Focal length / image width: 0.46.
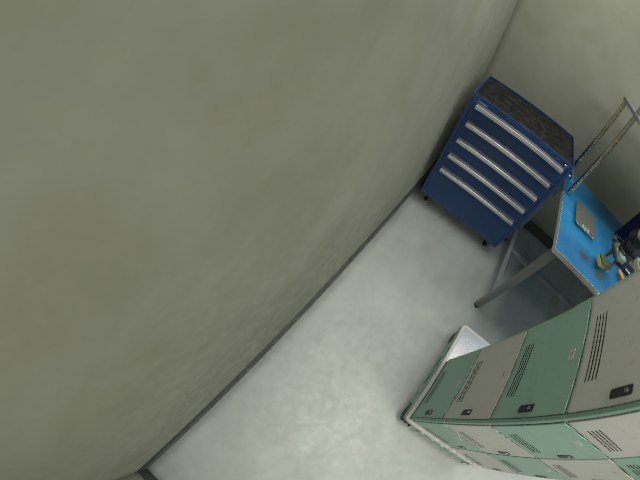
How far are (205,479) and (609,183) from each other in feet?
10.176

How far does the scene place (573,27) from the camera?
957 mm

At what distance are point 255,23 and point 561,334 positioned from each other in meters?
0.979

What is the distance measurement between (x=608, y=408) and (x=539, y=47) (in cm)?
196.7

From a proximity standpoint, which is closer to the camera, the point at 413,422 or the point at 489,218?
the point at 413,422

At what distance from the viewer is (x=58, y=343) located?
0.256 meters

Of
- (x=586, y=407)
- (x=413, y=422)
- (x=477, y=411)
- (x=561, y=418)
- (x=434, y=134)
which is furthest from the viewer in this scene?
(x=434, y=134)

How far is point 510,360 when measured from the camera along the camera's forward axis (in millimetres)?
799

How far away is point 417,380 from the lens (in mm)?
1457

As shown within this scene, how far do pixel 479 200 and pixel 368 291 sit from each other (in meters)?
0.903

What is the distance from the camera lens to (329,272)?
1.465 meters

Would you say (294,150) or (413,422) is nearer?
(294,150)

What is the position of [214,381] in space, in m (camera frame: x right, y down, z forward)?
(-0.413, 0.554, 1.017)

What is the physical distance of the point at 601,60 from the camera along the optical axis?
0.950 meters

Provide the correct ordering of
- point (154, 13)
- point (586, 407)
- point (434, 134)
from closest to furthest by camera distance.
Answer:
1. point (154, 13)
2. point (586, 407)
3. point (434, 134)

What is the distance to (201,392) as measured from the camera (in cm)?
96.6

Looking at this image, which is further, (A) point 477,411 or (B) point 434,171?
(B) point 434,171

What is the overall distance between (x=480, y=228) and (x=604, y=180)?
1083 mm

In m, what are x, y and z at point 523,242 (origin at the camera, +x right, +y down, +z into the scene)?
(1.691, 0.021, 2.056)

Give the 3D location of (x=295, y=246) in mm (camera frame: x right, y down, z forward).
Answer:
(-65, 17, 788)

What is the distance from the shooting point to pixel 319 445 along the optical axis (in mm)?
1238

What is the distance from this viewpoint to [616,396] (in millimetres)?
297

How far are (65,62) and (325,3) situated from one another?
292mm
